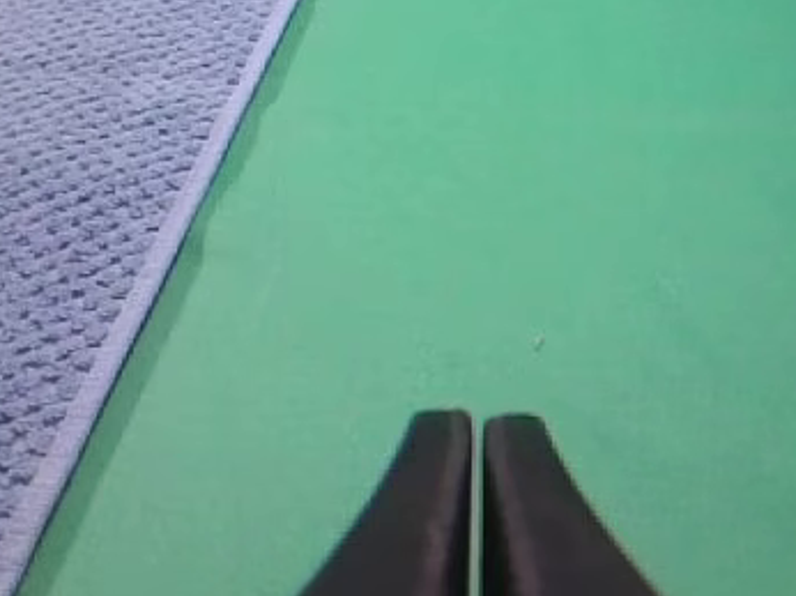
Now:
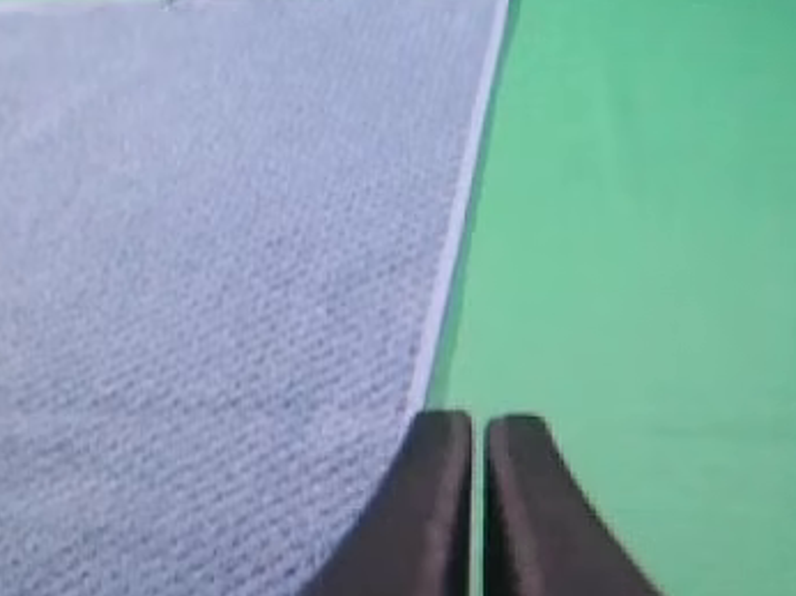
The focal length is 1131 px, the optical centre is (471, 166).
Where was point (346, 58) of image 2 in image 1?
out of view
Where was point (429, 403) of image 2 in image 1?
[265, 80]
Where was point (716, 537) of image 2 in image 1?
[556, 201]
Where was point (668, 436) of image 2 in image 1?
[516, 122]
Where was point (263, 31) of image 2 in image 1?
out of view
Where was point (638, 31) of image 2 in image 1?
out of view
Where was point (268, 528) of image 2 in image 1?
[65, 161]
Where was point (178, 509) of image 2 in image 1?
out of view
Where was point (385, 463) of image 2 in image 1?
[207, 122]
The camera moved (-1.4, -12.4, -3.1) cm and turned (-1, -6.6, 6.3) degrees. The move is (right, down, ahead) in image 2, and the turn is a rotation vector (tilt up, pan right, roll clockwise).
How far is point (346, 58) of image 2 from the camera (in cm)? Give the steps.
In image 1: out of view, so can't triangulate
Depth by eye ≈ 64.5 cm
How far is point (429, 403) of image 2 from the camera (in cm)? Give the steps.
In image 1: (265, 80)
Lens distortion: small
Without the rotation = (265, 80) rotated by (1, 6.6, -6.3) degrees = (388, 77)
Parallax in y = 77 - 403 = -326 px
Pixels from centre = 77 - 166 = -89 px
Depth = (focal length × move down - pixels from centre × move ahead) / parallax = (1131 × (-12.4) - (-89) × (-3.1)) / (-326) = (-14024.4 - 275.9) / (-326) = -14300.3 / (-326) = 43.9 cm
